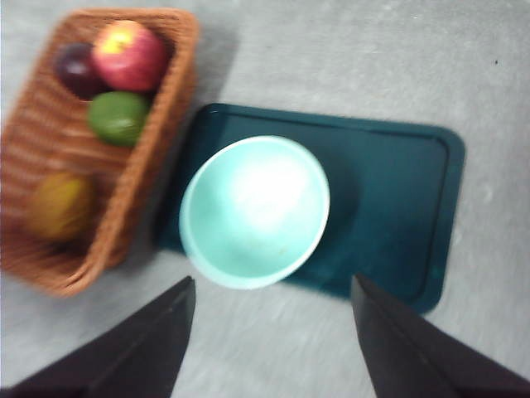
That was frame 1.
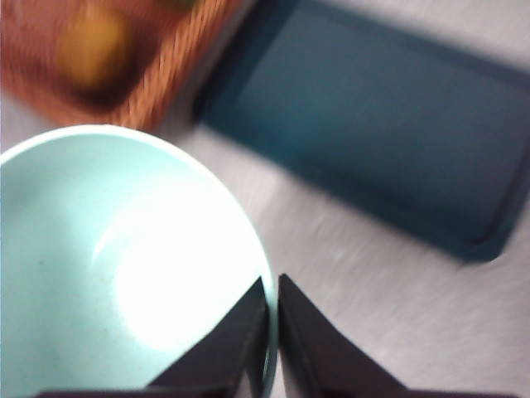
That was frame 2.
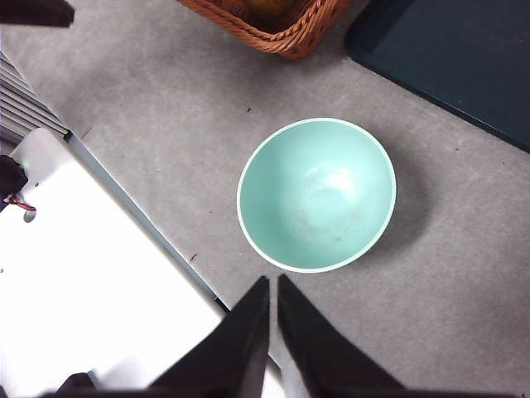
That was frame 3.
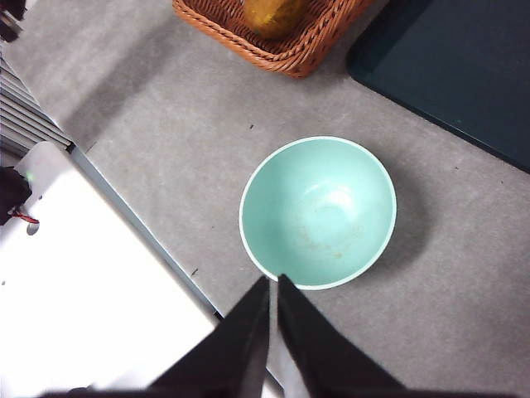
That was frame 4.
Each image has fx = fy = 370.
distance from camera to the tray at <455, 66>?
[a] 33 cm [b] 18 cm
[a]
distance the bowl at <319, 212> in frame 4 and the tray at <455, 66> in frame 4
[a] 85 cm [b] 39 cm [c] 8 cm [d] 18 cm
[d]
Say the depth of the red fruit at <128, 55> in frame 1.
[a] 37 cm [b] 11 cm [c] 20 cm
[a]
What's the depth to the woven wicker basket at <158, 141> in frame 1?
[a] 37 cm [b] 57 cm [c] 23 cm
[a]
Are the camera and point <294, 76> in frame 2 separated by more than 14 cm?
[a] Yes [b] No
[a]
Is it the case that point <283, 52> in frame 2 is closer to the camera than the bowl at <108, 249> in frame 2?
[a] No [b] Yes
[a]
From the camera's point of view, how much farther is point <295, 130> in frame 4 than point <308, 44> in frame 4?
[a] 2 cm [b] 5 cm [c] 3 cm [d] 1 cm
[b]
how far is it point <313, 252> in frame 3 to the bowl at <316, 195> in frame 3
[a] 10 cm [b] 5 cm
[b]
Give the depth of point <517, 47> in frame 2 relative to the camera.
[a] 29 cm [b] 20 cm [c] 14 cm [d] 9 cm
[a]
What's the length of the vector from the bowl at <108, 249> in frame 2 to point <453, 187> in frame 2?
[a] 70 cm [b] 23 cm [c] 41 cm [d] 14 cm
[b]
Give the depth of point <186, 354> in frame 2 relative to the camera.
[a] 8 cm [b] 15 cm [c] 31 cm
[a]
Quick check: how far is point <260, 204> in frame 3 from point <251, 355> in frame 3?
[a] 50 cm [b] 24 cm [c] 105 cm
[b]
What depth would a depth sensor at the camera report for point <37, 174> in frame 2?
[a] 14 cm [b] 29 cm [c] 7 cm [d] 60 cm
[a]
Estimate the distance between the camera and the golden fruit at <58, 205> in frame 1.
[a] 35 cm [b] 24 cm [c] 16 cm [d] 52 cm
[a]
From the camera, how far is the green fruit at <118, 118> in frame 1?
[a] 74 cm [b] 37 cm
[b]
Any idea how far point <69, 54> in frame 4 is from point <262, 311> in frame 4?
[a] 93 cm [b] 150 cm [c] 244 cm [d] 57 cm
[d]
